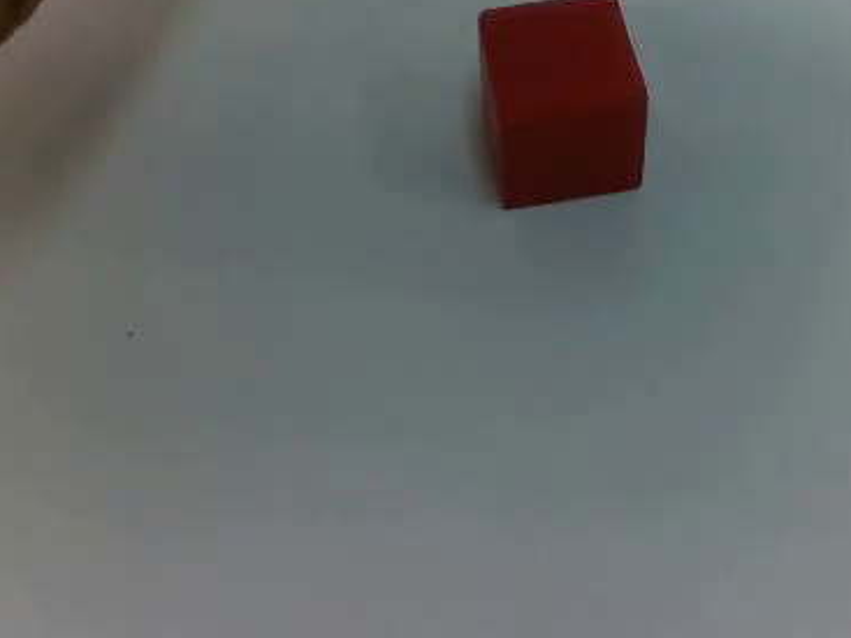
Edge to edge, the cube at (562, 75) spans 0.053 metres.
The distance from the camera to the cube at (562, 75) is 0.465 metres.
